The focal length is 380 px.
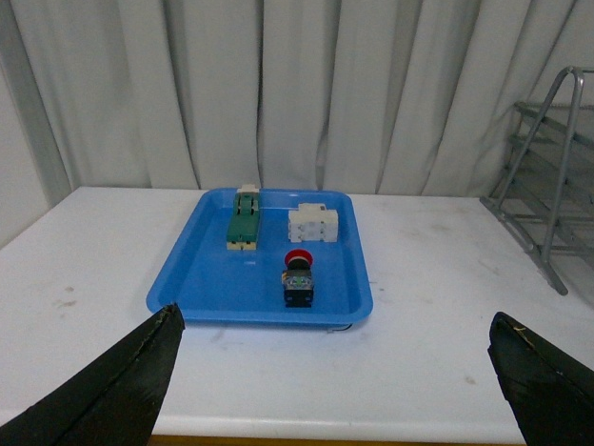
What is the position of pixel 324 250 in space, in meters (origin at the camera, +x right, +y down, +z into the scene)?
(0.041, 0.041, 0.578)

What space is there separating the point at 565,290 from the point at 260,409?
0.43m

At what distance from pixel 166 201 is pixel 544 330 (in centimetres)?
62.4

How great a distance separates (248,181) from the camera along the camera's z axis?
0.71 m

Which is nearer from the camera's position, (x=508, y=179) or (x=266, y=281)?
(x=266, y=281)

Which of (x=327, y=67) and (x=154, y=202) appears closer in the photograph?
(x=327, y=67)

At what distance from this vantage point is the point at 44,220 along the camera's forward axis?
2.125 ft

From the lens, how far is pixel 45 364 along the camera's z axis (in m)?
0.39

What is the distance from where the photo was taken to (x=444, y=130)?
0.66 m

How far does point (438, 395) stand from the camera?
369 mm

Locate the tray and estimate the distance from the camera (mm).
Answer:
(206, 281), 507 mm

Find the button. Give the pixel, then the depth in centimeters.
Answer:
(298, 276), 47.0 centimeters

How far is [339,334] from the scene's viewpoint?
434mm

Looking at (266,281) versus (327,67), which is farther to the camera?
(327,67)

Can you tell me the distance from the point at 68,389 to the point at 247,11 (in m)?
0.59

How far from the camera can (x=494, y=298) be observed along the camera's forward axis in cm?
49.2

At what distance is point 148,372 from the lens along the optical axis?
0.08 m

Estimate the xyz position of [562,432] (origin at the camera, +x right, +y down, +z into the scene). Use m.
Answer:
(0.053, 0.042, 0.075)

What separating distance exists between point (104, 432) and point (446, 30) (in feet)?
2.11
